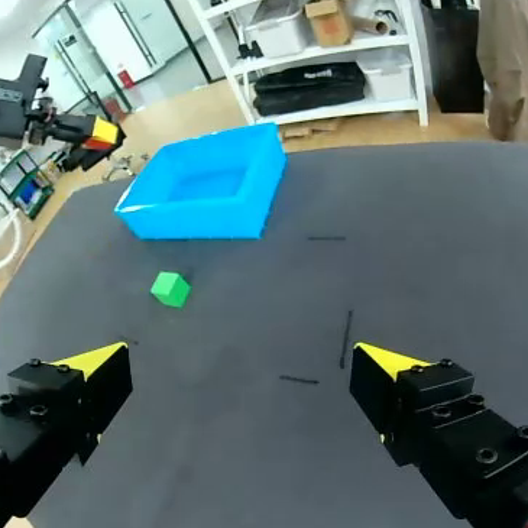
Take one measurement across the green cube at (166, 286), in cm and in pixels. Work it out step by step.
Actual span ≈ 4.3 cm
Endpoints: (155, 281), (186, 296)
Span in pixels = √((186 − 155)² + (296 − 281)²) = 34 px
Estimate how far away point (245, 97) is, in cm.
181.9
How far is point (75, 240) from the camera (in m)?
0.584
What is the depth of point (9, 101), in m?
0.229
